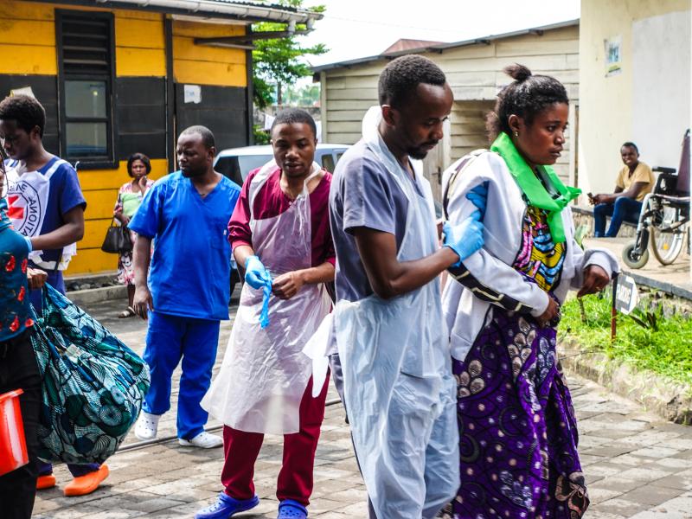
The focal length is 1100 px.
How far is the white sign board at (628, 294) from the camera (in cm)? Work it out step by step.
Edges: (627, 275), (627, 314)
Physical span: about 26.1 cm
Span in pixels = 314 - 275 = 39 px
Depth = focal length * physical span / span in pixels = 1100 * 26.1 / 39 = 736.2 cm
